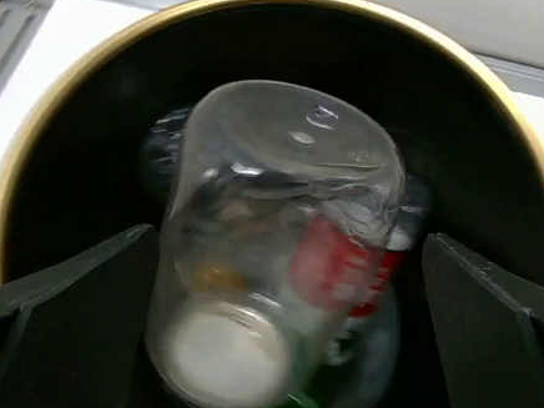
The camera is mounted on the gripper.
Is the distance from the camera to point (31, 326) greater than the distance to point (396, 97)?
No.

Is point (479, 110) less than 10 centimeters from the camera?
No.

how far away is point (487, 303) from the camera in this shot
About 9.4 centimeters.

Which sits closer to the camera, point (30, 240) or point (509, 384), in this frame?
Point (509, 384).

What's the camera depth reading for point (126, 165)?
About 25.8 centimeters.

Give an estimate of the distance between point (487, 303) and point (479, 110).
About 14.5 centimeters.

